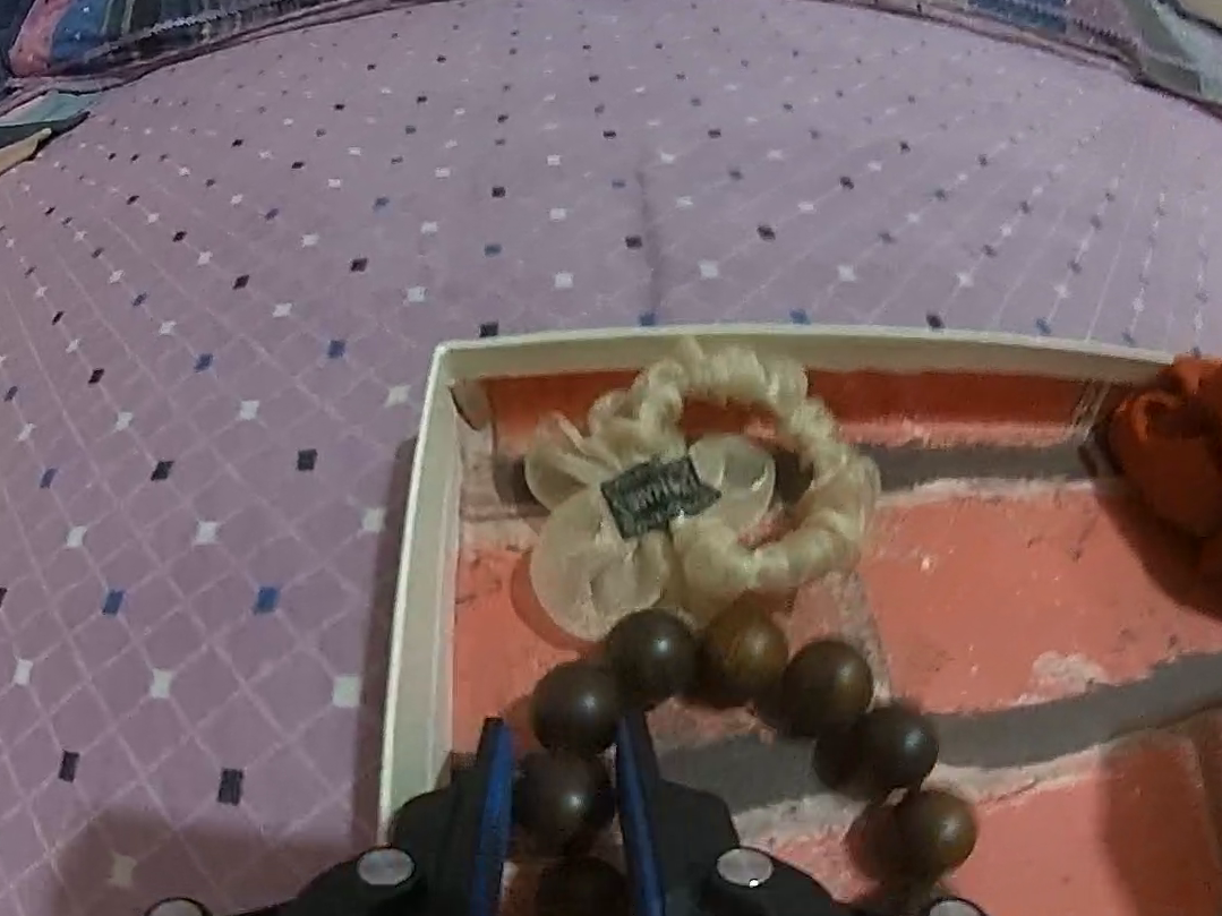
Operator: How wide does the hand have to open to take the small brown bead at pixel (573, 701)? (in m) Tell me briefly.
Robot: Best guess: 0.017m.
